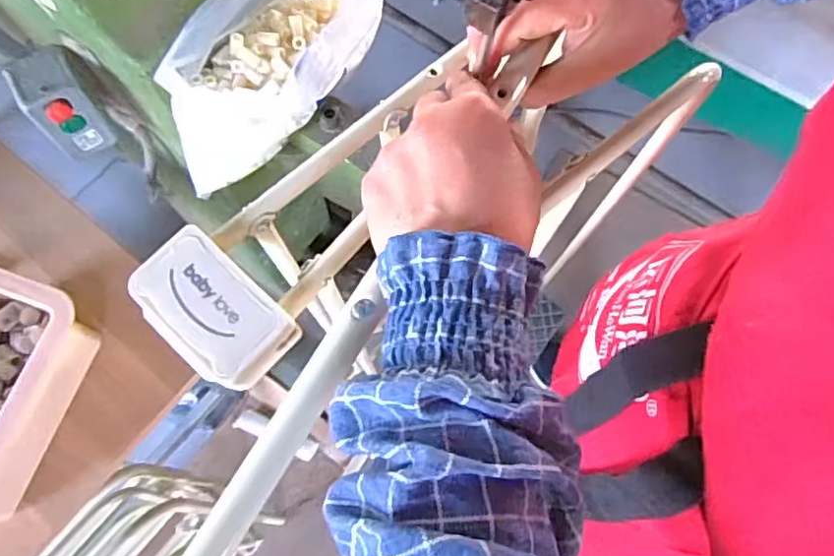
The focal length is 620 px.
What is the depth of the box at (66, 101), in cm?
53.0
